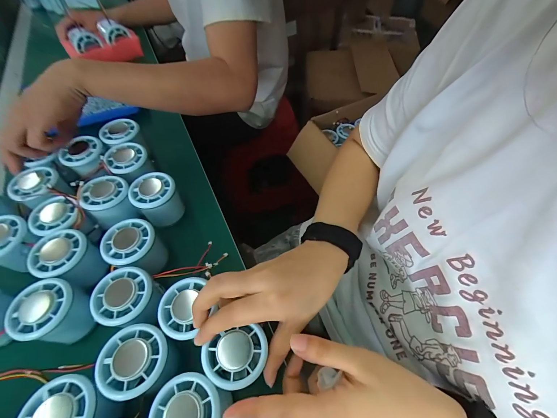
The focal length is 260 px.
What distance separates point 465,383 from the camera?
0.211 m

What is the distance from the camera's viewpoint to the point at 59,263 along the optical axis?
278 millimetres

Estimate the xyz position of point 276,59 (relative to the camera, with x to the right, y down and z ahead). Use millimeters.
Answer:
(-6, -372, 638)

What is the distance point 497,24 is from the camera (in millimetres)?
174

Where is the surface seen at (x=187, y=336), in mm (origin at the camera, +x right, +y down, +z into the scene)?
(-84, 117, 236)

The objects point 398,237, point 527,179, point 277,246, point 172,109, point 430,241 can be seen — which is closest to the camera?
point 527,179

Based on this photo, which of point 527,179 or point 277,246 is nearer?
point 527,179

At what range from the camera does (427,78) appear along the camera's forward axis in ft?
0.767

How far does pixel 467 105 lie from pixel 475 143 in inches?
1.29

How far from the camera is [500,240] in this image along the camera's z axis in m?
0.179

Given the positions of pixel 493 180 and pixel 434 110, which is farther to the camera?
pixel 434 110

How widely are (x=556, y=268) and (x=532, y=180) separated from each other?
54 millimetres

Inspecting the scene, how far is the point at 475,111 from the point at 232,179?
0.874 m

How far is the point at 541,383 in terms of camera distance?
0.545 feet

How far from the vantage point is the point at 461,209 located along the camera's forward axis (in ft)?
0.645

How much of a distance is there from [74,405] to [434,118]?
37.9cm

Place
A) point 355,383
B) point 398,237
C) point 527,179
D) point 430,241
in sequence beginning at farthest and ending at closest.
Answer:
point 398,237 > point 430,241 > point 355,383 > point 527,179

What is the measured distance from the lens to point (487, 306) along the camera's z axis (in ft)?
0.639

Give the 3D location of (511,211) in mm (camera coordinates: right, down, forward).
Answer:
(154, 2, 169)

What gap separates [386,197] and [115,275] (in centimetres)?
32.3

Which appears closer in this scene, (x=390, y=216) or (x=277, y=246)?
(x=390, y=216)

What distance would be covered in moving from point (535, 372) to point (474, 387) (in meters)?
0.052

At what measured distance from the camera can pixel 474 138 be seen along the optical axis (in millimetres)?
187
